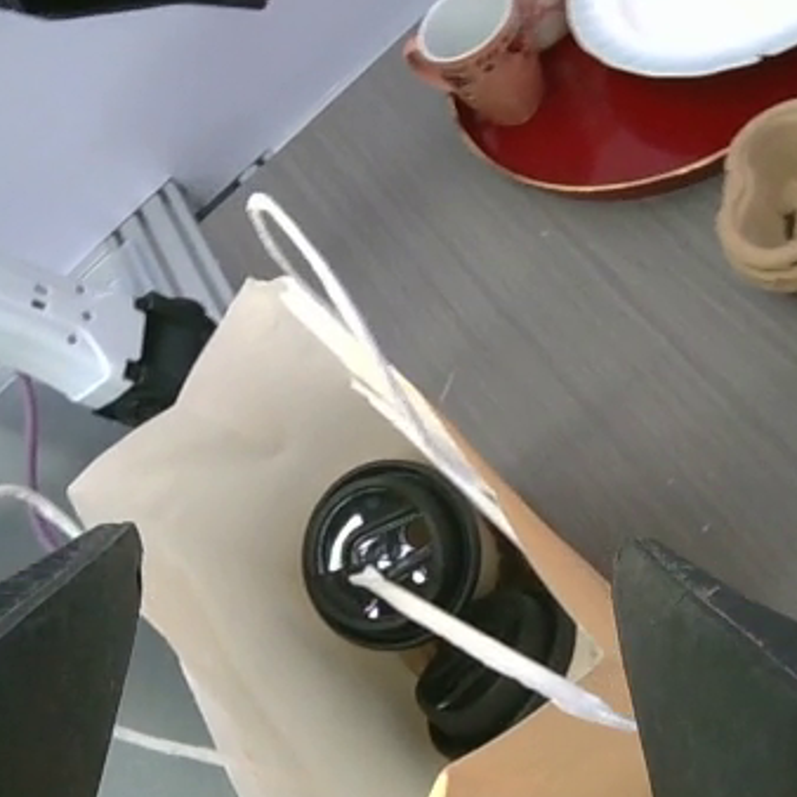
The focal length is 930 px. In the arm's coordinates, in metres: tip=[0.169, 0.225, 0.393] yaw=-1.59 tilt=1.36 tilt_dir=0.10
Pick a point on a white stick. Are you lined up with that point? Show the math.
White stick: at (493, 647)
Going straight down, the gripper lands at: (586, 684)
Offset right in the image ~ -0.030 m
Offset up in the image ~ 0.016 m
Image right, in the arm's axes = (cos(yaw), sin(yaw)) = (cos(-1.59), sin(-1.59)) = (-0.019, -1.000)
Image up, in the arm's axes = (-sin(yaw), cos(yaw)) = (1.000, -0.019)
Move = offset right * image right + offset up * image up = -0.030 * (-0.019, -1.000) + 0.016 * (1.000, -0.019) = (0.017, 0.030) m
Goal = tip + move = (0.169, 0.225) + (0.017, 0.030) = (0.186, 0.255) m
Distance to move = sqrt(0.017**2 + 0.030**2) = 0.034 m
Lined up (within 0.02 m)? 0.034 >= 0.02, so no
